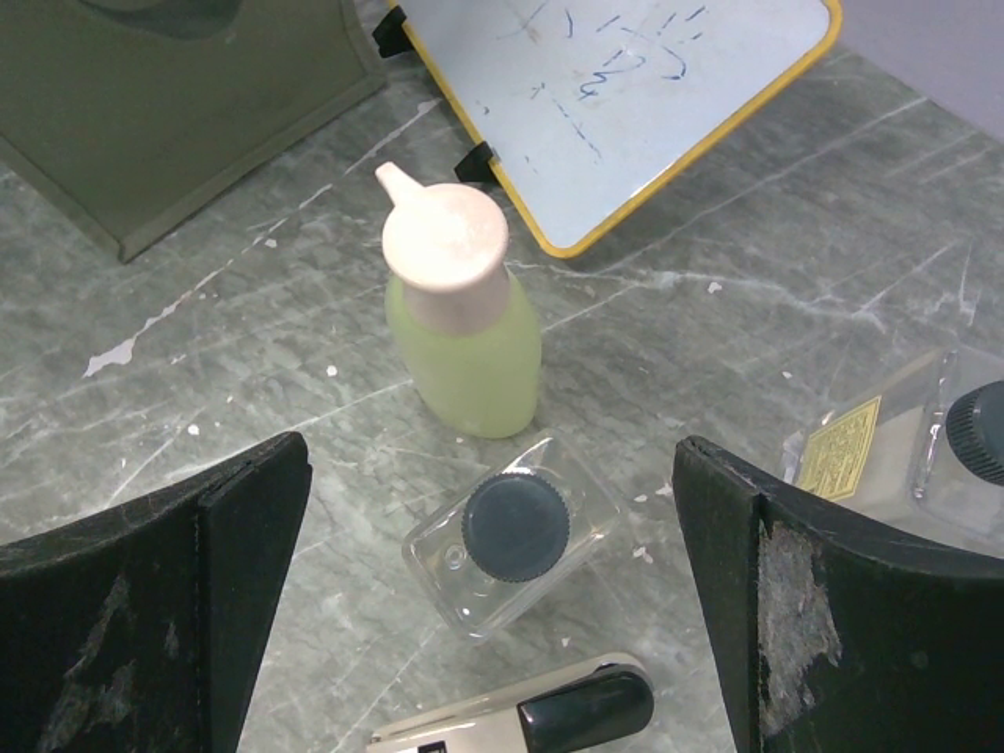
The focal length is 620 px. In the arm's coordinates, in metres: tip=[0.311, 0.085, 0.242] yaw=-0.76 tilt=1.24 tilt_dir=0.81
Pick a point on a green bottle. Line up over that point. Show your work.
Green bottle: at (463, 338)
Going straight down, the gripper lands at: (506, 484)
Error right in the image ≈ -0.019 m
Error up in the image ≈ 0.070 m
Image right, in the arm's axes = (cos(yaw), sin(yaw)) = (cos(-0.76), sin(-0.76)) = (0.725, -0.689)
Image up, in the arm's axes = (-sin(yaw), cos(yaw)) = (0.689, 0.725)
Move = error right × image right + error up × image up = -0.019 × (0.725, -0.689) + 0.070 × (0.689, 0.725) = (0.034, 0.064) m
Target = tip + move = (0.311, 0.085) + (0.034, 0.064) = (0.345, 0.149) m
Distance to move = √(0.034² + 0.064²) = 0.072 m
Already lined up (within 0.02 m)? 0.072 ≥ 0.02, so no
